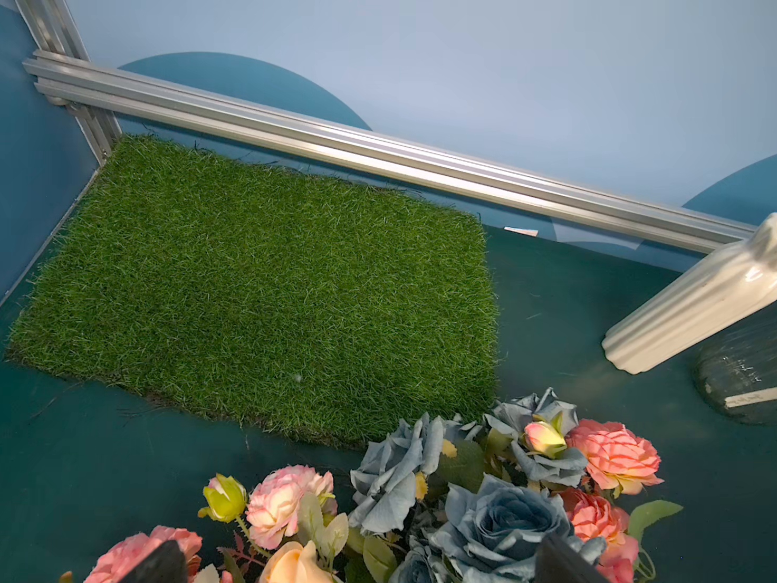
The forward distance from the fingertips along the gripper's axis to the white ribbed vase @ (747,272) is 218 millimeters.
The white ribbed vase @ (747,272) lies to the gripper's right.
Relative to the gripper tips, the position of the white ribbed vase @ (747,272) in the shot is higher.
